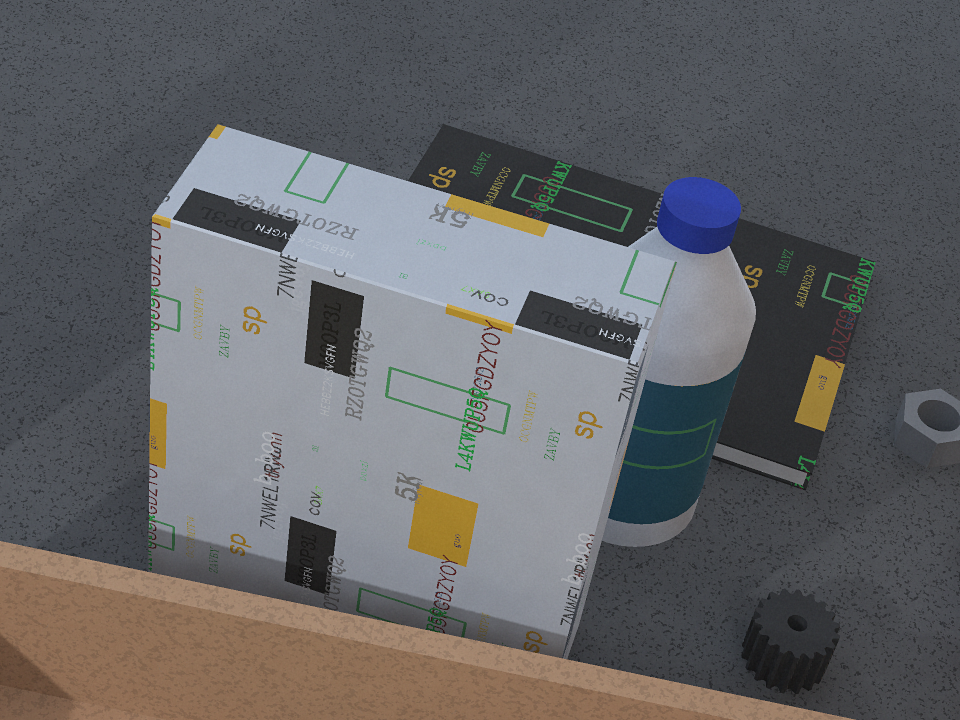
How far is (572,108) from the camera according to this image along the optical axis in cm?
102.6

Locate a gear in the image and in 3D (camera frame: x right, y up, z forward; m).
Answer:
[790, 641], at (0.124, -0.112, 0.750)

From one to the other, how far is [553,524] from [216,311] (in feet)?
0.451

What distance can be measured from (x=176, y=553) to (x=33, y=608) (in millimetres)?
70

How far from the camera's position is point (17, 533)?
2.523ft

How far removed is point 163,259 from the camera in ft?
2.057

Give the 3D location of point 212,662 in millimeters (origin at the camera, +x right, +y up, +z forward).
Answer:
(-97, -110, 682)

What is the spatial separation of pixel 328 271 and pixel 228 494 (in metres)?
0.127

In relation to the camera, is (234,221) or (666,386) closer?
(234,221)

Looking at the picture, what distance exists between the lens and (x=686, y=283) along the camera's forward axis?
28.36 inches

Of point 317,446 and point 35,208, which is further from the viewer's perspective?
point 35,208

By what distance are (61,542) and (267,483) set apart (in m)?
0.128

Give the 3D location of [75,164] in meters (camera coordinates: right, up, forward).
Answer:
(-0.202, 0.098, 0.939)

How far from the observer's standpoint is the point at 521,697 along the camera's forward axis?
667 millimetres

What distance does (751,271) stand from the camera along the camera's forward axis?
0.929 m

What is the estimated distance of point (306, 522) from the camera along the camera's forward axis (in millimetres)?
694

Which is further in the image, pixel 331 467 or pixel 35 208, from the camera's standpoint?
pixel 35 208

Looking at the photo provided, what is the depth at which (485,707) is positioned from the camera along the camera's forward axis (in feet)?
2.212
